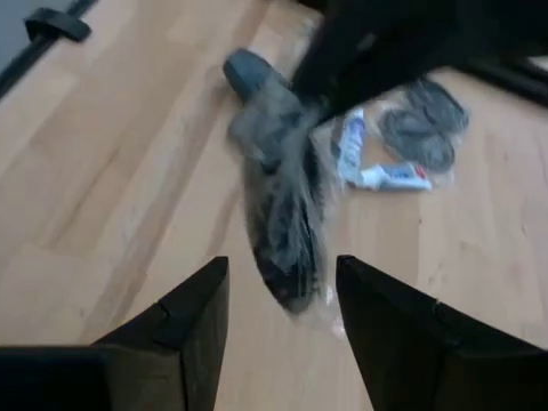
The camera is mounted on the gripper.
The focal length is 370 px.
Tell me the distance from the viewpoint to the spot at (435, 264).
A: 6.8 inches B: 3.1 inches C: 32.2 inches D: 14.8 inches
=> D
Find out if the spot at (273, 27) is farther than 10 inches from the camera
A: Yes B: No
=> A
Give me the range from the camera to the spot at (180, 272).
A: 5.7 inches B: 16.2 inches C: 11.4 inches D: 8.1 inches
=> C
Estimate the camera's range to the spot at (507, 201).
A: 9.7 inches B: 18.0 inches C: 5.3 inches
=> B
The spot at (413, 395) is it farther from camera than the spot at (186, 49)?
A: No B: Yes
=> A
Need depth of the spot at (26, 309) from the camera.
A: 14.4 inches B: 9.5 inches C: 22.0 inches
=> B
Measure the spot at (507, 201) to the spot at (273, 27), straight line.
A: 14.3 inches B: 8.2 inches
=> A
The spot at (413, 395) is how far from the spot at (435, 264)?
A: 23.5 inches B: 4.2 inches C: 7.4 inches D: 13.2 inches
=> D
